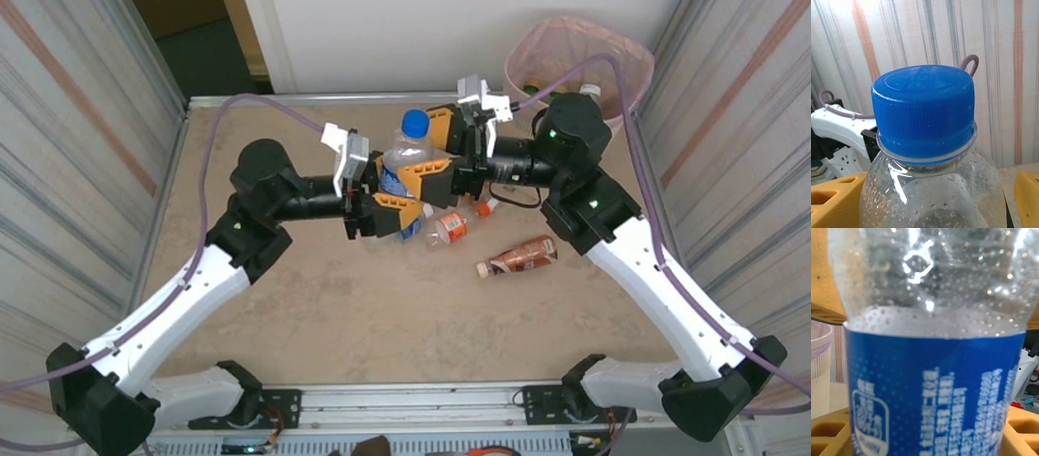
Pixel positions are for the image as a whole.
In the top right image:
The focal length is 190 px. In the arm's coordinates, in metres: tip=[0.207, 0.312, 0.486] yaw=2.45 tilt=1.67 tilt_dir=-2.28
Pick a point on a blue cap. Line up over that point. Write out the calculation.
Blue cap: at (923, 114)
Where the gripper would land: (945, 180)
Gap right in the picture ≈ -0.002 m
Gap up in the picture ≈ -0.016 m (as if seen from straight overhead; perspective puts the point's pixel above the landing spot)
Picture right, in the arm's axes = (cos(yaw), sin(yaw)) = (cos(2.45), sin(2.45)) = (-0.770, 0.638)
Picture up, in the arm's axes = (-sin(yaw), cos(yaw)) = (-0.638, -0.770)
Move = gap right × picture right + gap up × picture up = -0.002 × (-0.770, 0.638) + (-0.016) × (-0.638, -0.770) = (0.012, 0.011) m
Target = tip + move = (0.207, 0.312) + (0.012, 0.011) = (0.219, 0.323) m
Length of the move = √(0.012² + 0.011²) = 0.016 m
Lined up already (within 0.02 m)? 0.016 < 0.02, so yes
